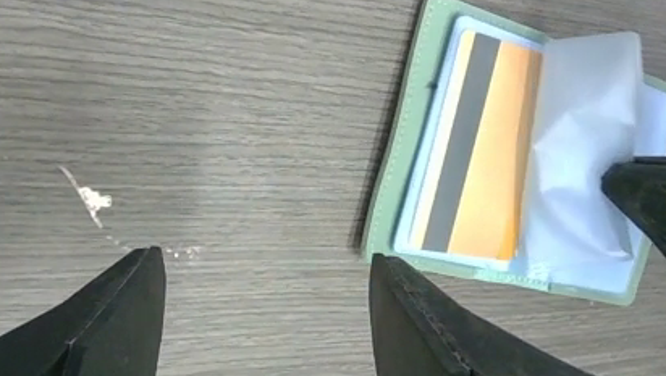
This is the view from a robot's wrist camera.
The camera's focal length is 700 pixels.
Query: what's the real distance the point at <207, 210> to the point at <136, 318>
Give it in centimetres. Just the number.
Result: 12.4
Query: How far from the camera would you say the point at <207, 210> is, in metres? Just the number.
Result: 0.239
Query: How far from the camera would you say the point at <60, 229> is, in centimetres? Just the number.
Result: 21.7
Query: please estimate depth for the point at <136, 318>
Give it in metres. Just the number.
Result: 0.116
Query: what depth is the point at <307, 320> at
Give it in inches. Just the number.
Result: 10.5
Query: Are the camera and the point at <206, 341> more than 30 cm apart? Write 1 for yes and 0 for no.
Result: 0
